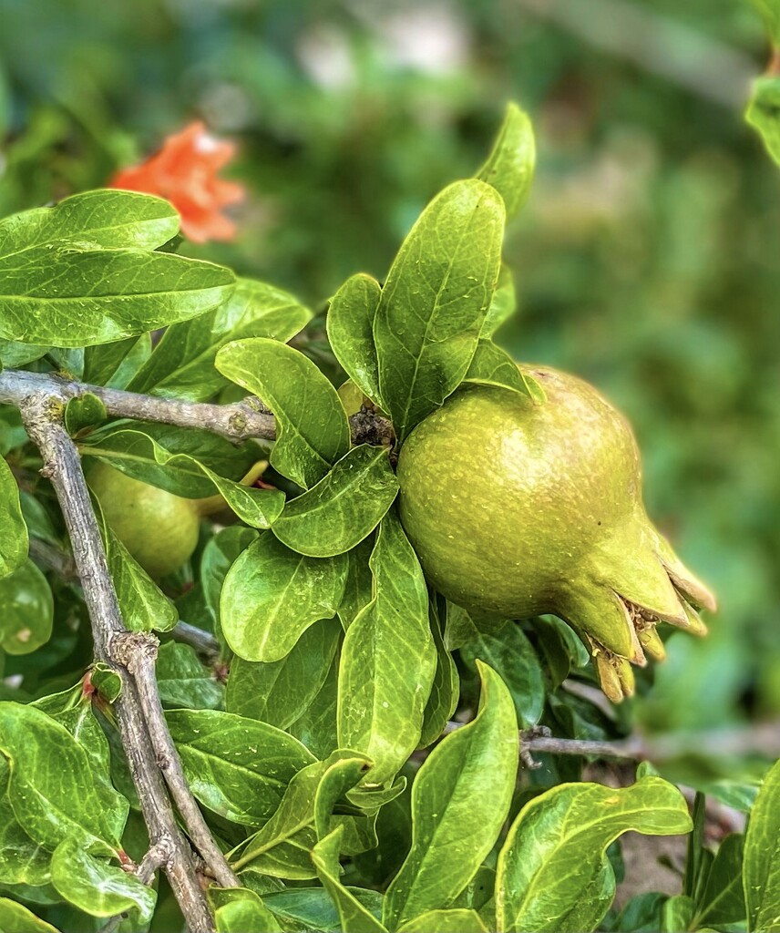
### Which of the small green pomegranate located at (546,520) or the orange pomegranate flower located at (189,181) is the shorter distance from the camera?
small green pomegranate

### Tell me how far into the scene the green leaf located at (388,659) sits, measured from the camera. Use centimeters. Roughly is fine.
30

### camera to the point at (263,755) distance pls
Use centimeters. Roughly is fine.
30

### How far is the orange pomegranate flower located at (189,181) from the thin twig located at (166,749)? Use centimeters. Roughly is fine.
23

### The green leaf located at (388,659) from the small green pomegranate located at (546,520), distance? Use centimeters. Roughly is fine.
4

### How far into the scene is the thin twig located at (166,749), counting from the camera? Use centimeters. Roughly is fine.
29

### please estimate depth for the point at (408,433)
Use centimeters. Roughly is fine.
33

